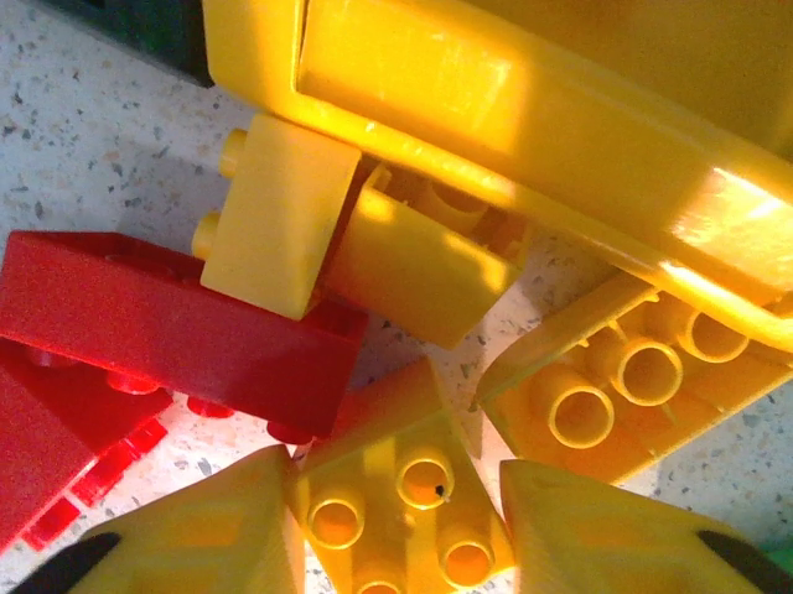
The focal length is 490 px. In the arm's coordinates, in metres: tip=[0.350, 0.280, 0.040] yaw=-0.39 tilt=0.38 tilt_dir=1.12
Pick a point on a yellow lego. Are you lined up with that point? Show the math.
Yellow lego: at (397, 496)
Where the gripper would land: (405, 481)
Offset right in the picture ≈ -0.002 m
Offset up in the picture ≈ 0.002 m
Picture right, in the arm's axes = (cos(yaw), sin(yaw)) = (cos(-0.39), sin(-0.39)) = (0.925, -0.380)
Picture up, in the arm's axes = (-sin(yaw), cos(yaw)) = (0.380, 0.925)
Move = offset right × picture right + offset up × picture up = -0.002 × (0.925, -0.380) + 0.002 × (0.380, 0.925) = (-0.001, 0.003) m
New position = tip + move = (0.350, 0.280) + (-0.001, 0.003) = (0.349, 0.283) m
Length of the move = √((-0.001)² + 0.003²) = 0.003 m
Lined up (within 0.02 m)? 0.003 < 0.02, so yes
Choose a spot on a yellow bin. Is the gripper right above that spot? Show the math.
Yellow bin: at (521, 111)
Where the gripper would land: (405, 481)
Offset right in the picture ≈ 0.016 m
Offset up in the picture ≈ 0.064 m
Picture right, in the arm's axes = (cos(yaw), sin(yaw)) = (cos(-0.39), sin(-0.39)) = (0.925, -0.380)
Picture up, in the arm's axes = (-sin(yaw), cos(yaw)) = (0.380, 0.925)
Move = offset right × picture right + offset up × picture up = 0.016 × (0.925, -0.380) + 0.064 × (0.380, 0.925) = (0.039, 0.053) m
New position = tip + move = (0.350, 0.280) + (0.039, 0.053) = (0.389, 0.333) m
Length of the move = √(0.039² + 0.053²) = 0.066 m
Lined up (within 0.02 m)? 0.066 ≥ 0.02, so no
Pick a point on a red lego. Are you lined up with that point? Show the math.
Red lego: at (162, 322)
Where the gripper would land: (405, 481)
Offset right in the picture ≈ -0.042 m
Offset up in the picture ≈ 0.032 m
Picture right, in the arm's axes = (cos(yaw), sin(yaw)) = (cos(-0.39), sin(-0.39)) = (0.925, -0.380)
Picture up, in the arm's axes = (-sin(yaw), cos(yaw)) = (0.380, 0.925)
Move = offset right × picture right + offset up × picture up = -0.042 × (0.925, -0.380) + 0.032 × (0.380, 0.925) = (-0.027, 0.046) m
New position = tip + move = (0.350, 0.280) + (-0.027, 0.046) = (0.323, 0.326) m
Length of the move = √((-0.027)² + 0.046²) = 0.053 m
Lined up (within 0.02 m)? 0.053 ≥ 0.02, so no
